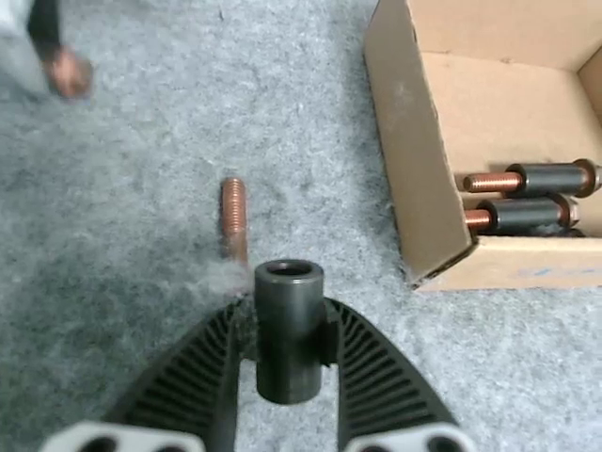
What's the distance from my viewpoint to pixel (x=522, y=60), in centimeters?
26.0 centimeters.

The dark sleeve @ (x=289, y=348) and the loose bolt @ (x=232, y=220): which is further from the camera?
The loose bolt.

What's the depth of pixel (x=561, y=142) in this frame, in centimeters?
24.1 centimeters.

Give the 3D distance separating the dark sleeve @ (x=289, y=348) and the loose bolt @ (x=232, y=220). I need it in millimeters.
72 millimeters.

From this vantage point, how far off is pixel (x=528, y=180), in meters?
0.202 meters.

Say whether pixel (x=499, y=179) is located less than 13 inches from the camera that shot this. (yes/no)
Yes.

